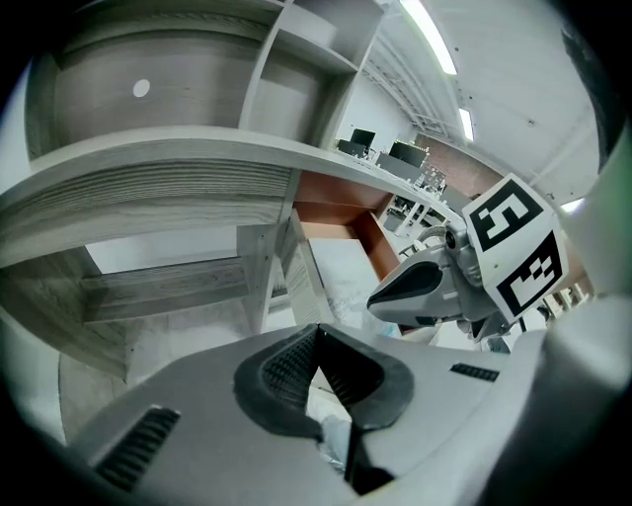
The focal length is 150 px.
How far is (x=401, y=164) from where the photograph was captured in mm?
1859

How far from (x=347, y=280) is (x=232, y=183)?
0.185 meters

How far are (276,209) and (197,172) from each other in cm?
8.4

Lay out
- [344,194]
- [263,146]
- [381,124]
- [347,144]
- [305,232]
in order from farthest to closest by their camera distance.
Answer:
[381,124]
[347,144]
[305,232]
[344,194]
[263,146]

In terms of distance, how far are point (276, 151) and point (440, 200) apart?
7.481 ft

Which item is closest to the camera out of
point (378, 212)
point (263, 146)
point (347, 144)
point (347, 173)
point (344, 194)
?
point (263, 146)

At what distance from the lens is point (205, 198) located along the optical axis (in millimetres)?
109

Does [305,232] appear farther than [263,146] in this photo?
Yes

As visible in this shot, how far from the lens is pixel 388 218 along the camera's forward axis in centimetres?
213.4

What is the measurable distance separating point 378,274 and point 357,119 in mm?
4006

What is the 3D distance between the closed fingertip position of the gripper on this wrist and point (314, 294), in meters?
0.030

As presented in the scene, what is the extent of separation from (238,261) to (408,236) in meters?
2.734

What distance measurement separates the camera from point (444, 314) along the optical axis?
0.102m

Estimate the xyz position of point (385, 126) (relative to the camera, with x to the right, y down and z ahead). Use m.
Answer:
(1.805, -3.383, 3.031)

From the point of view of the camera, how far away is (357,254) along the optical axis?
261 millimetres

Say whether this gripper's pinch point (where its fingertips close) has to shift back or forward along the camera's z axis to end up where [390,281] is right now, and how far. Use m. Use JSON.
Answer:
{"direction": "forward", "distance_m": 0.055}

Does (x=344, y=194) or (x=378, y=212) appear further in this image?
(x=378, y=212)

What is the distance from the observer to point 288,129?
398mm

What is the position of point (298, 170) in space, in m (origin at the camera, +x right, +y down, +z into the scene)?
(-0.019, -0.083, 0.137)

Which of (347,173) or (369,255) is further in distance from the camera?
(369,255)

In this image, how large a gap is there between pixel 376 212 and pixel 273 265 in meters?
0.224

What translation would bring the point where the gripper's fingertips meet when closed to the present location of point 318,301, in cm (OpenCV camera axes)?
(-0.7, -1.0, 1.9)

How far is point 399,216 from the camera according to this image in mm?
2056

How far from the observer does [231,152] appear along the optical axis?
0.219ft

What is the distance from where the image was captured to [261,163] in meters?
0.114

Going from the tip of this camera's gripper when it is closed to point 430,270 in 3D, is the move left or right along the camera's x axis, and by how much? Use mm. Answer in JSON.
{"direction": "right", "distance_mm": 113}

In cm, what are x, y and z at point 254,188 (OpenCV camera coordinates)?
(-5.9, -6.1, 12.8)
